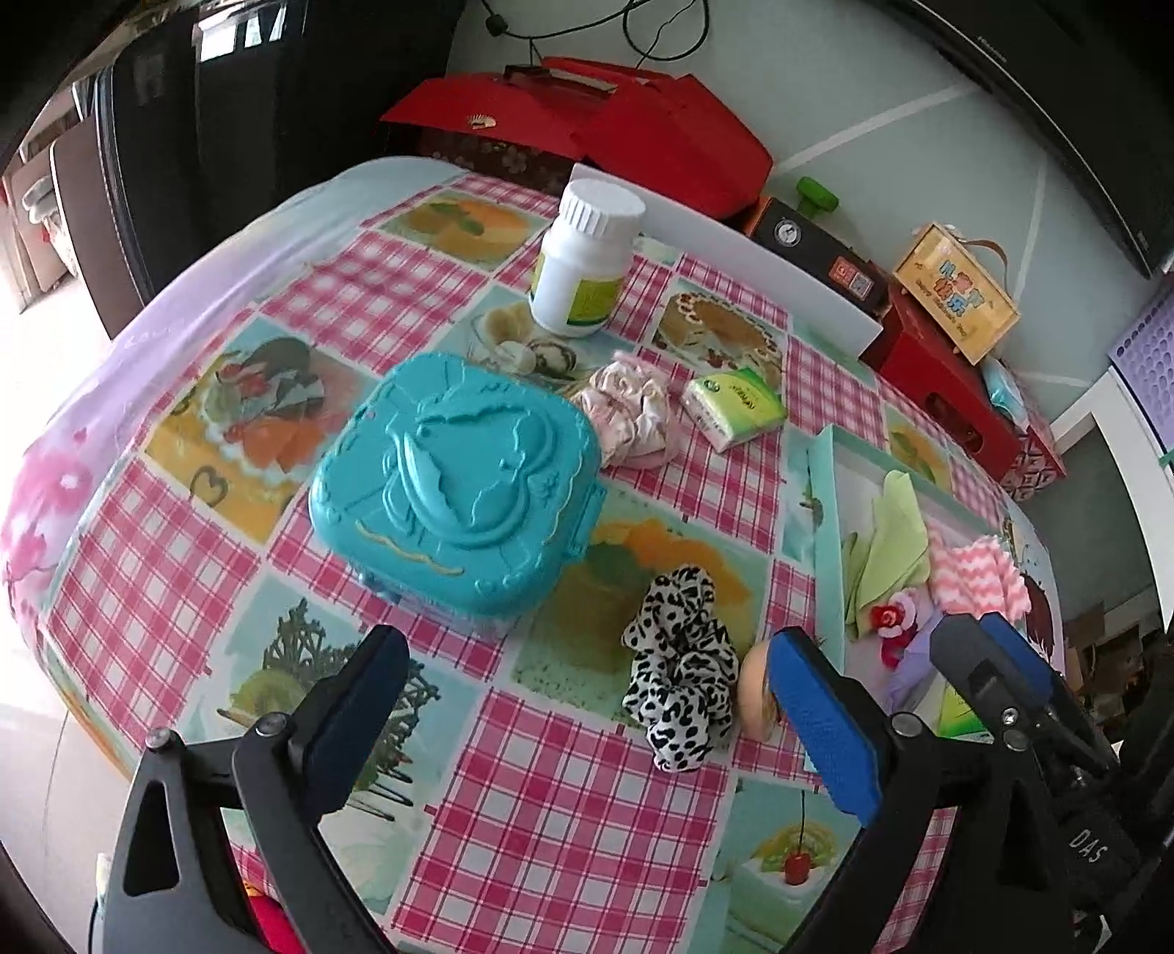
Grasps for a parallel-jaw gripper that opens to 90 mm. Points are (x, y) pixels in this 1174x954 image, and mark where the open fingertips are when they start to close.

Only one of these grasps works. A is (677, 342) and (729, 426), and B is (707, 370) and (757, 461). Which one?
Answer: B

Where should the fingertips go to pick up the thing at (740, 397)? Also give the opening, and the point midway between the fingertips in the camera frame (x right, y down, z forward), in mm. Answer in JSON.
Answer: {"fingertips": [[704, 373], [762, 453]], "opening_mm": 70, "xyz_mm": [100, -63, 289]}

